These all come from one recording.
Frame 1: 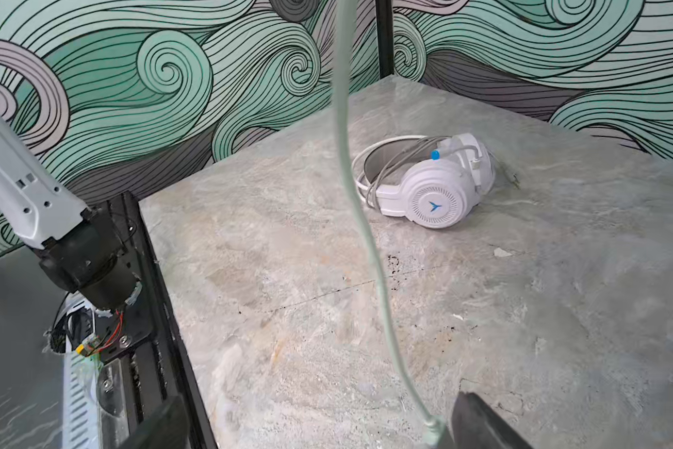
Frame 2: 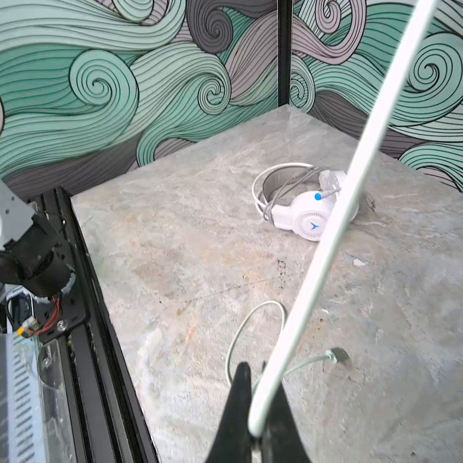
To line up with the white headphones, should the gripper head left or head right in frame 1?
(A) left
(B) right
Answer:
(B) right
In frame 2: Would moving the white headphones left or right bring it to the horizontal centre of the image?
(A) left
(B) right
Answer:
(A) left
